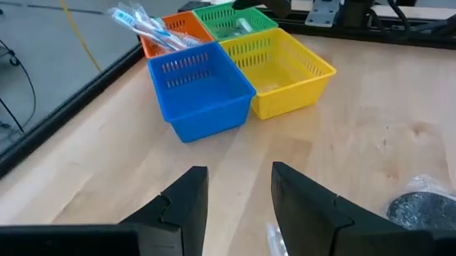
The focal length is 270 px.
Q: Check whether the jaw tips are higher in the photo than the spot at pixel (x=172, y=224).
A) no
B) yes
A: B
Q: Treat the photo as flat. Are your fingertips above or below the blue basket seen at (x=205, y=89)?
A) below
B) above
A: A
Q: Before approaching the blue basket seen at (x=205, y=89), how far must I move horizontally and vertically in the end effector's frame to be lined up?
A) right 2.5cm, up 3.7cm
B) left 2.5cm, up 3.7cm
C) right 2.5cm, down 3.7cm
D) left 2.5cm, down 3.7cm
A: D
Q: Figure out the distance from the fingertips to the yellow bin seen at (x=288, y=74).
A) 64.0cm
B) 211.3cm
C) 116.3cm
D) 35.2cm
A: D
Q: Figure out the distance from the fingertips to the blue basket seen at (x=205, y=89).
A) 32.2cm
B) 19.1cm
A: A
